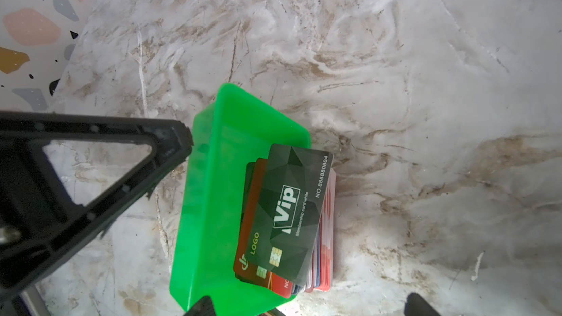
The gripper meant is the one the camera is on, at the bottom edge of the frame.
Query: In the gripper's frame, what is the left/right and up/down move toward the card located at (293,189) (centimeters)? Use signs: + is right and down.
Result: [-1.0, -0.9]
Query: Are you pointing at the green tray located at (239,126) closely enough that the miss is under 5 cm? Yes or no?
Result: No
Query: if the hand moves 20 cm straight ahead, does it still fall short of the green tray
Yes or no?
Result: No
Query: What's the z-distance of the card located at (293,189) from the camera (centimeters)?
Result: 15.6
